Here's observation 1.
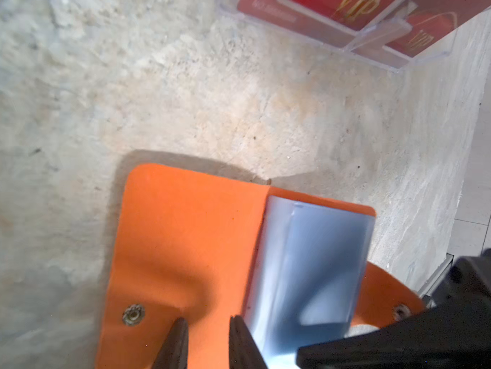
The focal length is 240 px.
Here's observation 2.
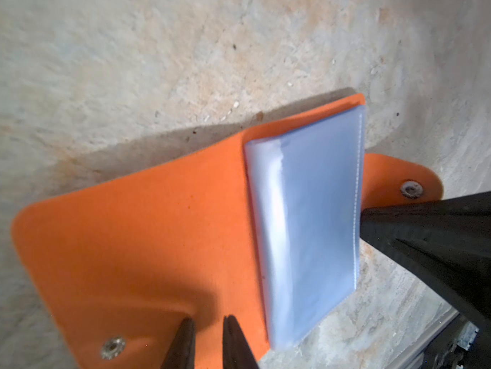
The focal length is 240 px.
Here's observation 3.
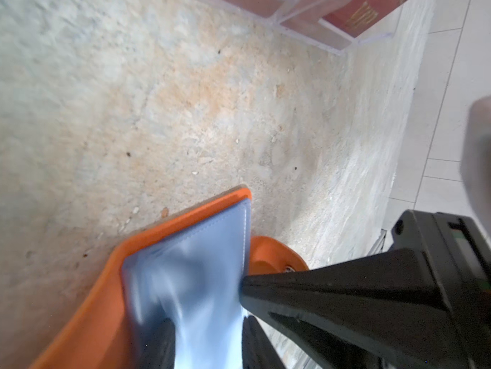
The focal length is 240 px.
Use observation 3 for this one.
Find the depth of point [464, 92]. ~57.0 centimetres
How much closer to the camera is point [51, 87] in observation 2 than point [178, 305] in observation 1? 4.0 centimetres
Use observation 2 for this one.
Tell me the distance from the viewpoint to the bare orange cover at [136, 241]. ~7.1 centimetres
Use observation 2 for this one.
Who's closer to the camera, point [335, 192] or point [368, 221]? point [335, 192]
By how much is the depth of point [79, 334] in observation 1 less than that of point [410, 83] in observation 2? 9.2 centimetres
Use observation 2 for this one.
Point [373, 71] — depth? ~13.8 centimetres
